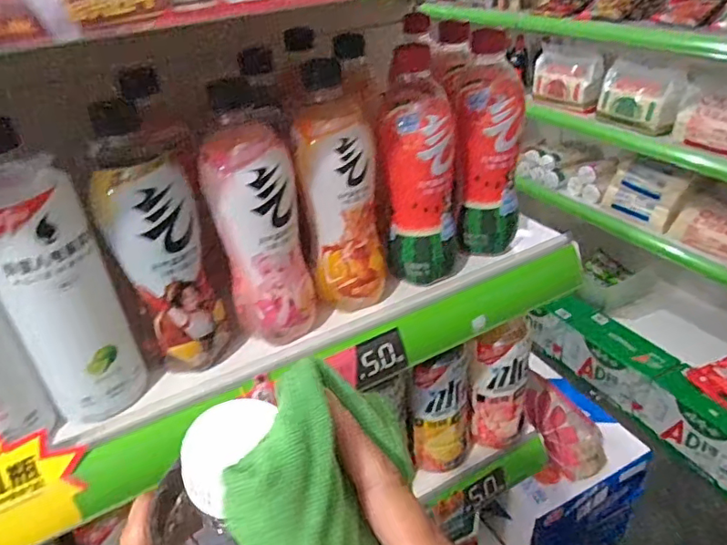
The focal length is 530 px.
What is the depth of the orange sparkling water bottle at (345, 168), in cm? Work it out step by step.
Edge pixels: (324, 58), (351, 311)
Physical size ≈ 21.6 cm
Size in pixels = √((351 − 324)² + (311 − 58)²) = 254 px
Distance = focal length × physical size ÷ size in pixels = 530 × 21.6 ÷ 254 = 45.1 cm
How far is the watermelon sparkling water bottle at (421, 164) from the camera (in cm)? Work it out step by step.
Edge pixels: (415, 42), (418, 285)
Physical size ≈ 21.3 cm
Size in pixels = √((418 − 415)² + (285 − 42)²) = 243 px
Distance = focal length × physical size ÷ size in pixels = 530 × 21.3 ÷ 243 = 46.5 cm
